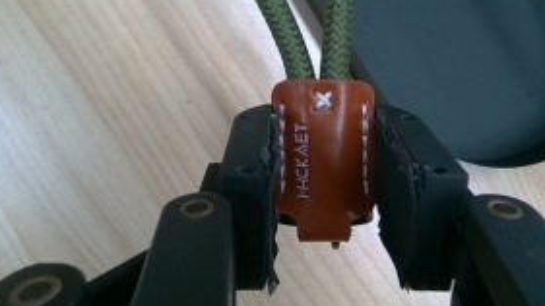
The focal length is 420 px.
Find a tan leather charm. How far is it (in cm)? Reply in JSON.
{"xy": [324, 109], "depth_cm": 9.3}
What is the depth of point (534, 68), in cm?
23.6
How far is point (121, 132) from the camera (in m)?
0.217
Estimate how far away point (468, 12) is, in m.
0.234
